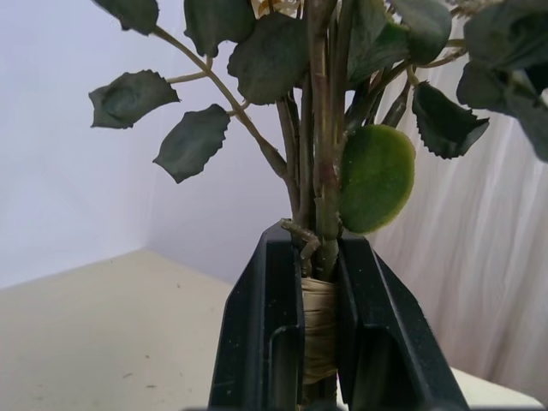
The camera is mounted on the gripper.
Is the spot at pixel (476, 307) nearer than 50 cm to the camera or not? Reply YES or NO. NO
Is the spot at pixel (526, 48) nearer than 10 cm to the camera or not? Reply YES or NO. YES
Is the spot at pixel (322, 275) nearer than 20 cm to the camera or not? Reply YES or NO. YES
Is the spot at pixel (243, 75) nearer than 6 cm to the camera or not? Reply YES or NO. NO
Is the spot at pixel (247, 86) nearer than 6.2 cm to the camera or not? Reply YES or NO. NO
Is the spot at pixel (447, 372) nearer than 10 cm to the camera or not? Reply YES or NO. YES
